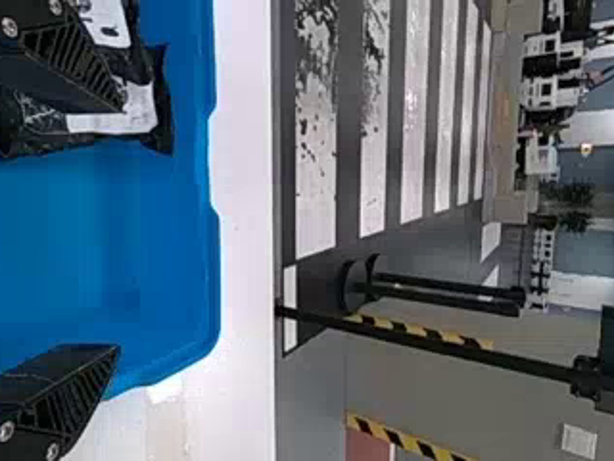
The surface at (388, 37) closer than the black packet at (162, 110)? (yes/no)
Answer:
No
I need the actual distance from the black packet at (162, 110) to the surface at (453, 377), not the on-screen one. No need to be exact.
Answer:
Around 2.3 m
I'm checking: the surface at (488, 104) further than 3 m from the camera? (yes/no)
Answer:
Yes
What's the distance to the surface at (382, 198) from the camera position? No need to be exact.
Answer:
Around 2.9 m
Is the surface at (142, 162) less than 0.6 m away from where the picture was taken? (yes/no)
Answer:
Yes
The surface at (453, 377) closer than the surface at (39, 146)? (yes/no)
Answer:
No
